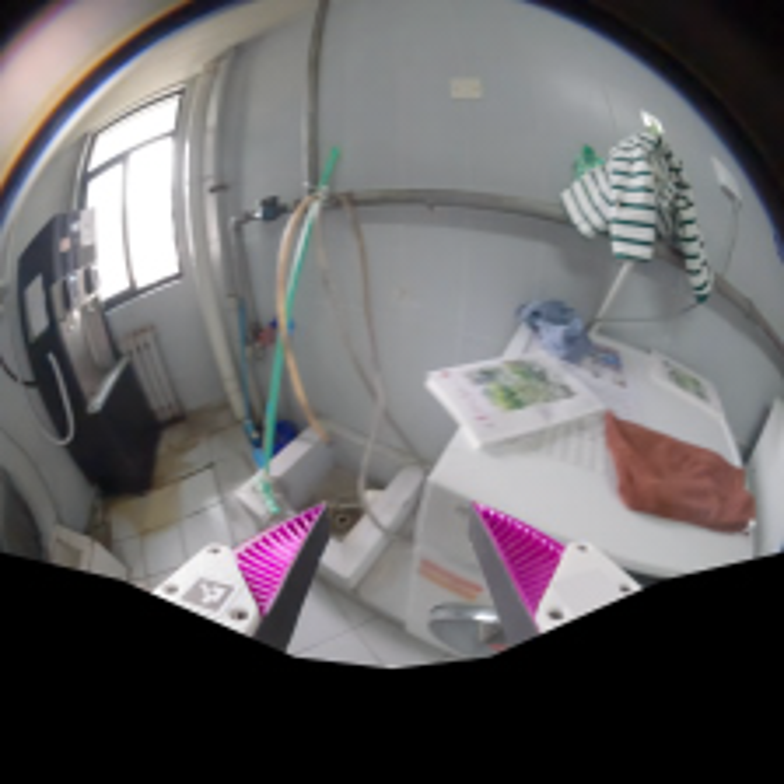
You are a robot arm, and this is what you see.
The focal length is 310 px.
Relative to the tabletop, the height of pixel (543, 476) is 0 inches.
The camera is 10 inches above the tabletop.
